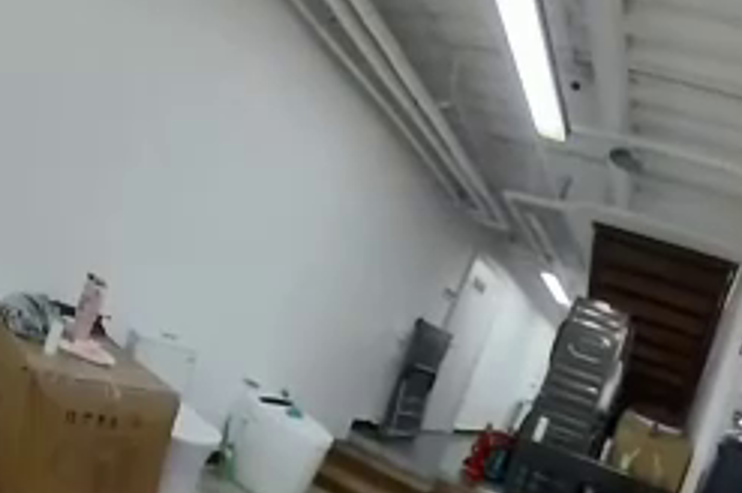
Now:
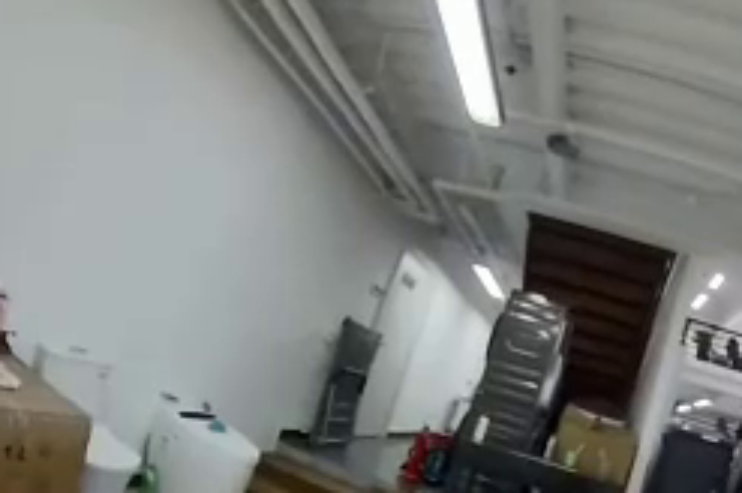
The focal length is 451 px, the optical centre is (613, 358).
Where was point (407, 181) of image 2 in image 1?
[478, 191]
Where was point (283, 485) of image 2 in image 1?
[352, 471]
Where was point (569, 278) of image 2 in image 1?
[634, 287]
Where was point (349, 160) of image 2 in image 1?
[425, 171]
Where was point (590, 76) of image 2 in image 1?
[651, 92]
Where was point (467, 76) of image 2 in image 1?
[532, 92]
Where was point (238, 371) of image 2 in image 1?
[316, 363]
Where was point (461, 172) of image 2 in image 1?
[529, 183]
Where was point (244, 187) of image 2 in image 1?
[327, 195]
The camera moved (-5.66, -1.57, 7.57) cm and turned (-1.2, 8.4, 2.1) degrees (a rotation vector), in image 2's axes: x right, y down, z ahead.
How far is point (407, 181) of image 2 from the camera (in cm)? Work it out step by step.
Match in image 1: (478, 191)
Lens distortion: too large to triangulate
Estimated depth ≈ 309.0 cm
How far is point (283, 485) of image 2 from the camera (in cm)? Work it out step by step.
Match in image 1: (352, 471)
Lens distortion: too large to triangulate
Estimated depth ≈ 257.4 cm
